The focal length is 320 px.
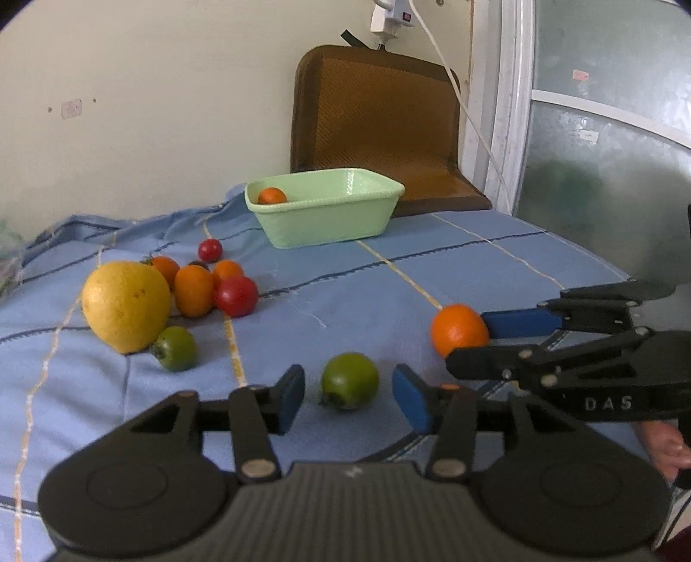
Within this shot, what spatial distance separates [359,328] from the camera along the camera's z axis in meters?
0.22

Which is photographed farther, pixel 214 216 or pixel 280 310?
pixel 214 216

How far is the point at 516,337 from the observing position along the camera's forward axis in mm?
210

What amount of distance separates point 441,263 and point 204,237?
0.29m

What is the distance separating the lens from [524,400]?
8.7 cm

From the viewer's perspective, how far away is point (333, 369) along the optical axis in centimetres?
15.0

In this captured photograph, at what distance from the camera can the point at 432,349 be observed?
0.673ft

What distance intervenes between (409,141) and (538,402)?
1.877 ft

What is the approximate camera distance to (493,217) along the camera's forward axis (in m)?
0.49

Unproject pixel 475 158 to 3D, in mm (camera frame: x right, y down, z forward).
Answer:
(270, -309, 633)

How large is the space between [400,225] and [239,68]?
0.34 metres

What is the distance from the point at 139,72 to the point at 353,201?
0.37 metres

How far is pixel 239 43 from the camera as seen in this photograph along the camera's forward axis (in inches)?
13.34

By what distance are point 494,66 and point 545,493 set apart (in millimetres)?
768

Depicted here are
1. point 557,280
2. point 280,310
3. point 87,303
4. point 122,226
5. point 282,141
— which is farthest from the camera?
point 282,141

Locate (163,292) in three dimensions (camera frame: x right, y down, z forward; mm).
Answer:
(-124, -4, 184)

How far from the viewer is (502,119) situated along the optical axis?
1.855 feet

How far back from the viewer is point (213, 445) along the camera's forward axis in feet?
0.43

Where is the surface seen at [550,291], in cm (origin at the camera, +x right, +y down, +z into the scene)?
(19.7, -0.6, 28.1)

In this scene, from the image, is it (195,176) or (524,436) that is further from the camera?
(195,176)

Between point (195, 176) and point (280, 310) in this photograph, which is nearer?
point (280, 310)

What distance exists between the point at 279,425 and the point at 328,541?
6.2cm

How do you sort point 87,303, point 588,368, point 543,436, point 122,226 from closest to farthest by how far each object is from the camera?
1. point 543,436
2. point 588,368
3. point 87,303
4. point 122,226
